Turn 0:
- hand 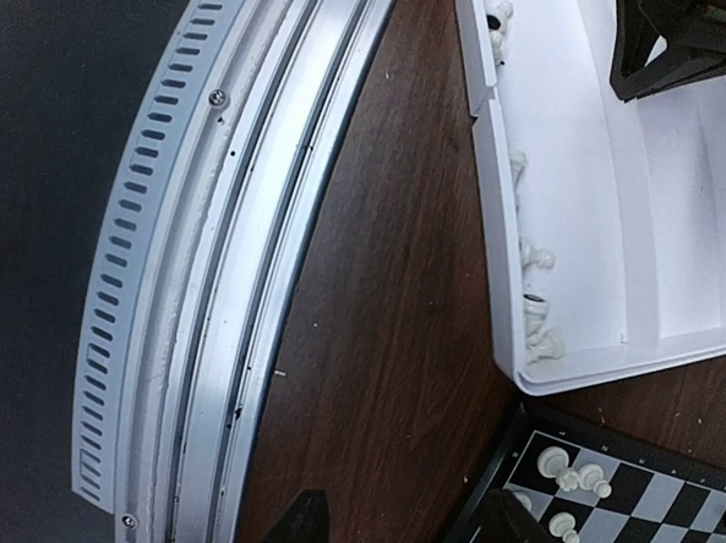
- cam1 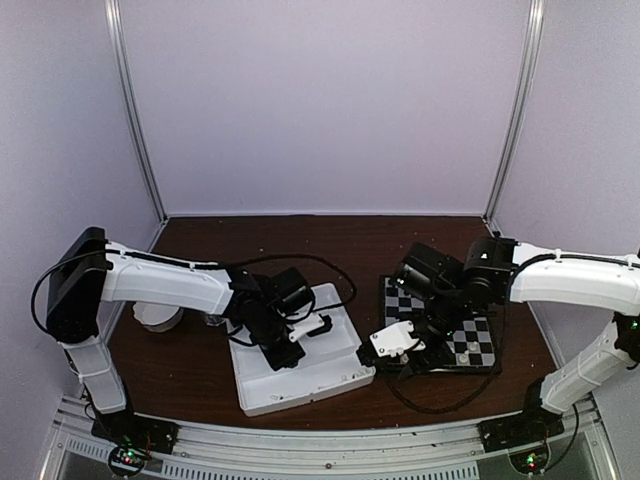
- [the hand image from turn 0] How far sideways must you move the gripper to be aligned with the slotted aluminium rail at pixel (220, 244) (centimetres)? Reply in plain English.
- Something like 9.7 cm left.
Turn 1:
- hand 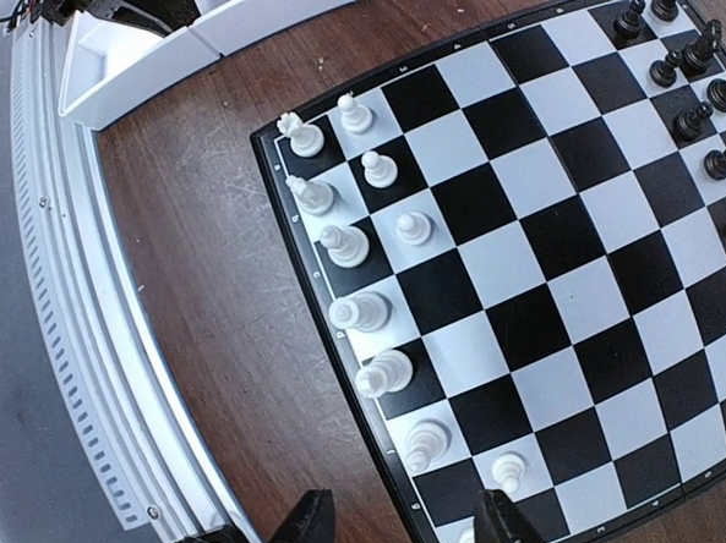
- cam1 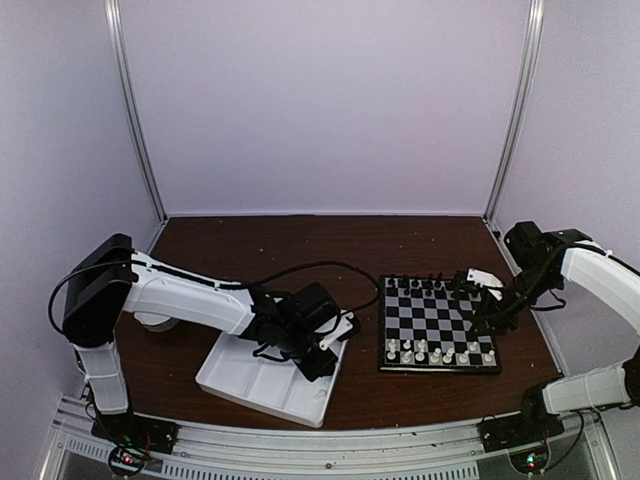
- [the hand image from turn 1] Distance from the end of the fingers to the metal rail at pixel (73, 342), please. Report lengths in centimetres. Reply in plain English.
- About 30.3 cm straight-line.
